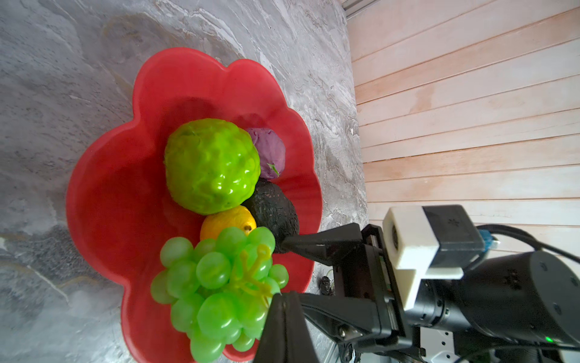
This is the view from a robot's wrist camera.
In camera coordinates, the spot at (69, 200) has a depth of 96 mm.
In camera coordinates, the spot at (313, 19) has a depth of 416 mm.
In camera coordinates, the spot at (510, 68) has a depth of 484 mm.
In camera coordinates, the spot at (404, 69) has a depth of 595 mm.
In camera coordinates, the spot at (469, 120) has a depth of 545 mm.
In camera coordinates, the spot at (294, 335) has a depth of 68 mm.
